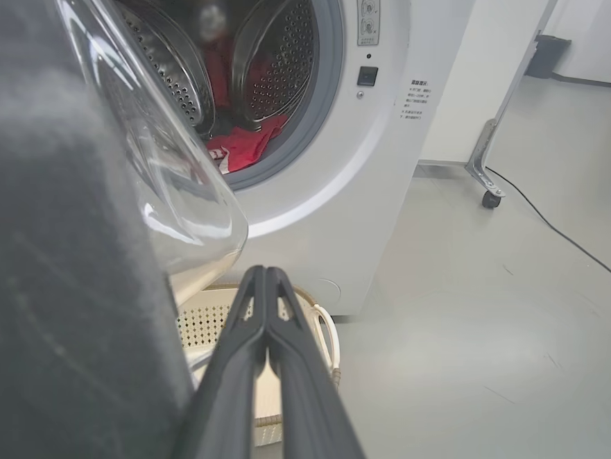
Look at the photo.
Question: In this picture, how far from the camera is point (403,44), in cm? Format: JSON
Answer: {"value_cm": 36.6}

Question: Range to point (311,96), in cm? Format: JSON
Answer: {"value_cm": 38.6}

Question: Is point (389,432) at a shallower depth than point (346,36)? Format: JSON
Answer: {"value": false}

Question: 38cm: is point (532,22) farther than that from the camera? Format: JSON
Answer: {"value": true}

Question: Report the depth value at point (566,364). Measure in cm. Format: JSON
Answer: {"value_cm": 80.4}

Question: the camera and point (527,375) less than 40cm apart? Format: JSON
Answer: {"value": false}

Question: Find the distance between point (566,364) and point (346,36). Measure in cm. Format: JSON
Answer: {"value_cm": 86.1}

